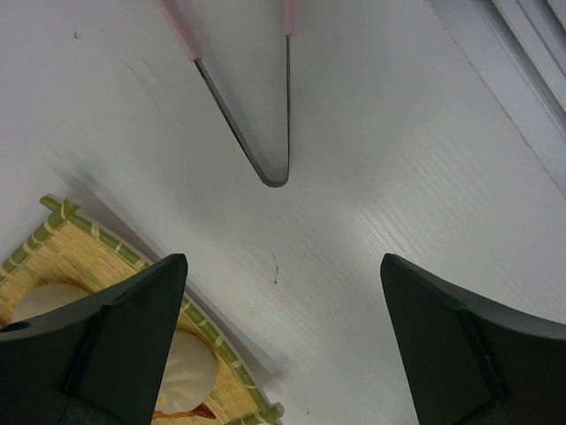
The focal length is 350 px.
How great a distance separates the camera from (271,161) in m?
0.216

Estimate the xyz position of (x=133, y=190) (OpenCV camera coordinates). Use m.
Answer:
(-0.102, -0.017, 0.229)

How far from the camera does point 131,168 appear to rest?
224mm

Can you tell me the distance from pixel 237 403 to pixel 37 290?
0.164 m

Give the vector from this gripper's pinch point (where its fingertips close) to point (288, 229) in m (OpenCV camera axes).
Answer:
(0.003, -0.010, 0.080)

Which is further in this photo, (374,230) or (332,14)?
(374,230)

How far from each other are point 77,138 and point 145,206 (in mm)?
60

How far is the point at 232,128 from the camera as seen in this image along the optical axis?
211 mm

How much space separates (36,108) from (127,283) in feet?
0.582

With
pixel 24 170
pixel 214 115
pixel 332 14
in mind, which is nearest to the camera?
pixel 332 14

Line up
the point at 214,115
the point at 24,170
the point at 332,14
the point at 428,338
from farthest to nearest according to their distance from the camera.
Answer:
the point at 24,170
the point at 214,115
the point at 332,14
the point at 428,338

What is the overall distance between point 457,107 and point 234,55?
13.1 centimetres

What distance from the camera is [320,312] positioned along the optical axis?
24.6cm

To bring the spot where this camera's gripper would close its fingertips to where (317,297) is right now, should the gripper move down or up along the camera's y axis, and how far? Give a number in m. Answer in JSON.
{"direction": "down", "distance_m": 0.038}

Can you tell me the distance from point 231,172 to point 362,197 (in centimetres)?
8.4

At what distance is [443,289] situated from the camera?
10.2cm

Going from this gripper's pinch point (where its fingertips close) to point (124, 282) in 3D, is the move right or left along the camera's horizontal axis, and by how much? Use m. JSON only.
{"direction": "left", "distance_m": 0.050}

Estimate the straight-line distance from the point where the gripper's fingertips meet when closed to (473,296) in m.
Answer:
0.076

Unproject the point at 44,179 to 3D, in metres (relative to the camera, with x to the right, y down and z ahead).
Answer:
(-0.163, -0.025, 0.231)

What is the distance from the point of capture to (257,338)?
0.258 meters

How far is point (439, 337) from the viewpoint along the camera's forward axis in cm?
9.5

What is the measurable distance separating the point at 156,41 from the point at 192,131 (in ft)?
0.177

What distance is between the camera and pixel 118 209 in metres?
0.234

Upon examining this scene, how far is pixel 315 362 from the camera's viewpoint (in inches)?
10.26

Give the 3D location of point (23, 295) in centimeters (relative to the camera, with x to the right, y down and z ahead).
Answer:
(-19.6, 5.9, 25.5)

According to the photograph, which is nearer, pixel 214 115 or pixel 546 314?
pixel 214 115

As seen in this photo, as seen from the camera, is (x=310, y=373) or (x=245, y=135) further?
(x=310, y=373)
